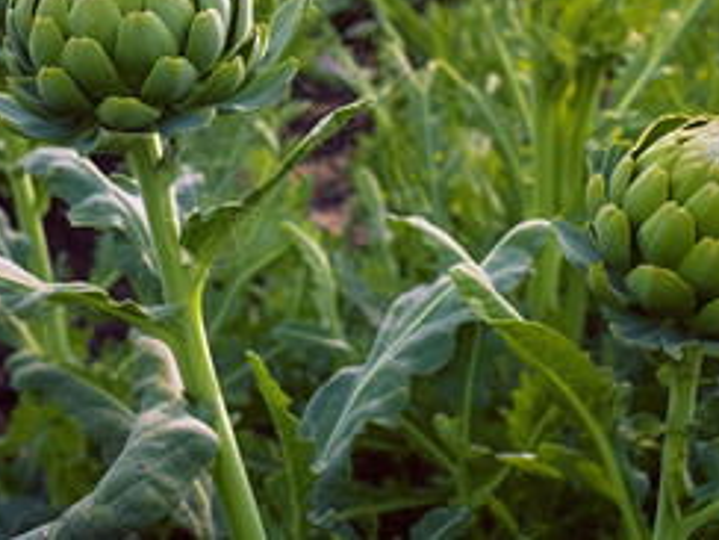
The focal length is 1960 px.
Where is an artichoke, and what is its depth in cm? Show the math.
Pixel: (137, 39)
Opposite edges: (7, 57), (299, 16)
Size in pixels = √((299 − 7)² + (57 − 16)²) = 295 px
Physical size ≈ 11.8 cm
Depth = focal length × physical size ÷ size in pixels = 1960 × 11.8 ÷ 295 = 78.4 cm
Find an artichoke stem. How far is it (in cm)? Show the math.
Pixel: (36, 240)
Opposite edges: (10, 131), (60, 358)
Size in pixels = √((60 − 10)² + (358 − 131)²) = 232 px
Physical size ≈ 12.2 cm
Depth = focal length × physical size ÷ size in pixels = 1960 × 12.2 ÷ 232 = 103.1 cm
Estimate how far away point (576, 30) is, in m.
1.085
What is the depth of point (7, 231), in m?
1.033
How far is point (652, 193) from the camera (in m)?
0.771
